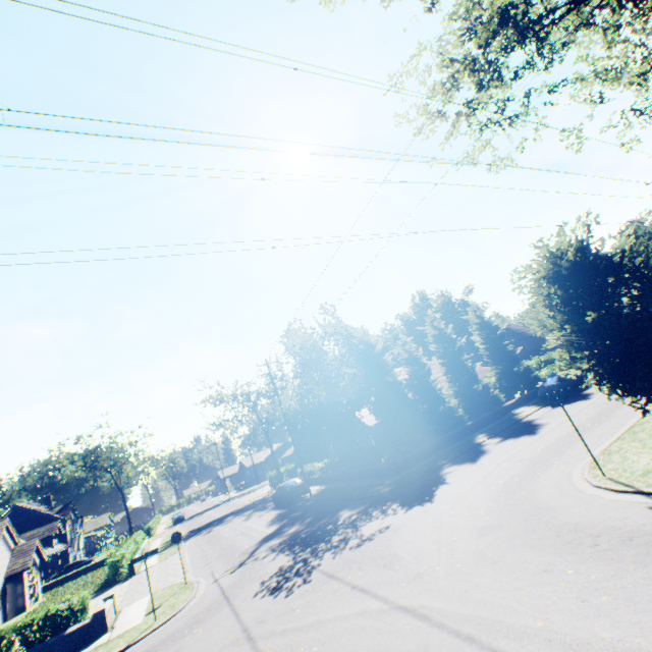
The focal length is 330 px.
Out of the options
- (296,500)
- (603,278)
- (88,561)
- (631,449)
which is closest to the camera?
(603,278)

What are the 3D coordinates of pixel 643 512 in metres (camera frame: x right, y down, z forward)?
(6.70, 3.95, 6.88)

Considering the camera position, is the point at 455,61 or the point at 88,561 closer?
the point at 455,61

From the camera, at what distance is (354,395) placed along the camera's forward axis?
95.5 feet

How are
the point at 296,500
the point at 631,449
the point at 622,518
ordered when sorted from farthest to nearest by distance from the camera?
the point at 296,500, the point at 631,449, the point at 622,518

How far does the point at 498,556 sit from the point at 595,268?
712 centimetres

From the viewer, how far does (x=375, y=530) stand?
12.5 m

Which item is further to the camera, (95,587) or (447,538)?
(95,587)

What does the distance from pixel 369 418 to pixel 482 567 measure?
32215mm

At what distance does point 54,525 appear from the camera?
42.2 metres

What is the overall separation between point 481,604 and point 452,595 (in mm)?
751

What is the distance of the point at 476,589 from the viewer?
662 cm

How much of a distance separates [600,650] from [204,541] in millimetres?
28544

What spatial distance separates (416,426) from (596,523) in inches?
652

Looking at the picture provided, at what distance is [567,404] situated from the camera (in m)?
21.2

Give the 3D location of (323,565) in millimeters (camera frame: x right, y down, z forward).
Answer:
(-87, 8176, 11109)

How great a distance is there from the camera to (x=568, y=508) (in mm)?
8258

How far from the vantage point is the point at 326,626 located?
24.5 feet

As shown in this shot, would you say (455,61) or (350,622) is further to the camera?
(455,61)

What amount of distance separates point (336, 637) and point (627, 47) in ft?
85.8

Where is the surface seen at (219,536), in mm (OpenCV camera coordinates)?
(-8322, 16445, 25484)

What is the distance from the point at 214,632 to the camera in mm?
9477

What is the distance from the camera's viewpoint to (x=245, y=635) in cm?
859
